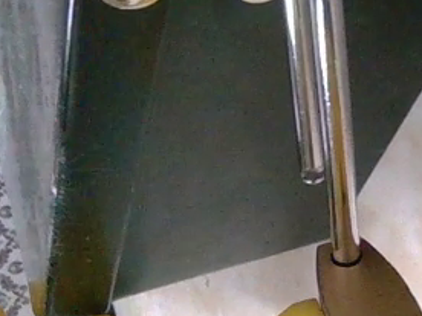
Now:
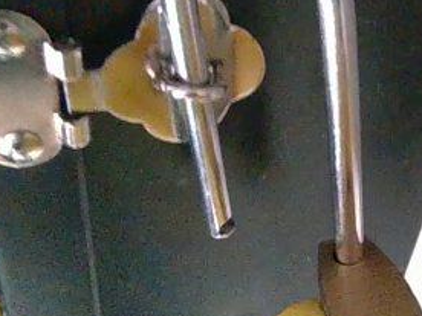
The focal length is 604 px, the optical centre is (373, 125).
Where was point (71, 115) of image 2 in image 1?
moved
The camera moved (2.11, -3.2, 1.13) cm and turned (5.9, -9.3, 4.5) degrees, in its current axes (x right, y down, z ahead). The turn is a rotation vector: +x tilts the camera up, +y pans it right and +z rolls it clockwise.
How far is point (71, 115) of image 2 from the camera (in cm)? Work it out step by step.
In image 1: it moved, so can't triangulate
Estimated depth ≈ 8.1 cm
